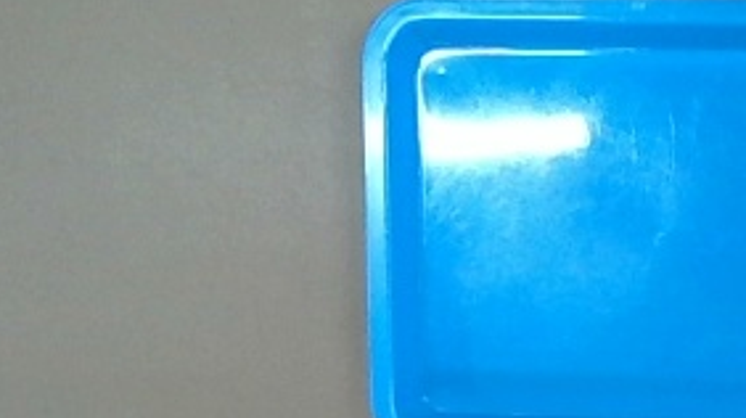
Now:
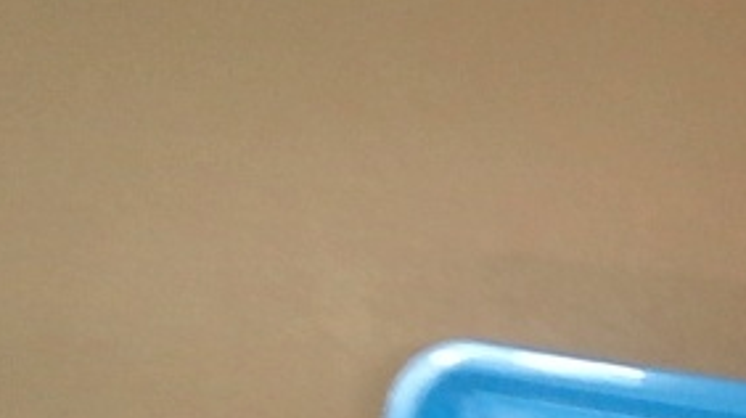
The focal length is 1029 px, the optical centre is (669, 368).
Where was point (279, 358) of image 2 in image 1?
[266, 42]
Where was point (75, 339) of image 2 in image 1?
[93, 52]
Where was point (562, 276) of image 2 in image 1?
out of view
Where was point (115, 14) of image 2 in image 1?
out of view
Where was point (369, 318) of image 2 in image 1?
out of view
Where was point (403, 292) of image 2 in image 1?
out of view
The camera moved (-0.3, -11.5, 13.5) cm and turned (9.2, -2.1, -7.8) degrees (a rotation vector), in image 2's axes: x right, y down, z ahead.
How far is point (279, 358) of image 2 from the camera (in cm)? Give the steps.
Same point in image 1: (266, 42)
Lens distortion: small
With the camera's turn undone = (266, 42) rotated by (-9.2, 2.1, 7.8) degrees = (358, 173)
Disparity in y = 173 - 358 = -185 px
Pixels from centre = 173 - 368 = -195 px
Depth = (focal length * move down - pixels from centre * move ahead) / disparity = (1029 * (-11.5) - (-195) * 13.5) / (-185) = (-11833.5 - (-2632.5)) / (-185) = -9201 / (-185) = 49.7 cm
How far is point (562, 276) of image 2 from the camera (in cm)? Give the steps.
Same point in image 1: out of view, so can't triangulate
Estimated depth: about 47.7 cm
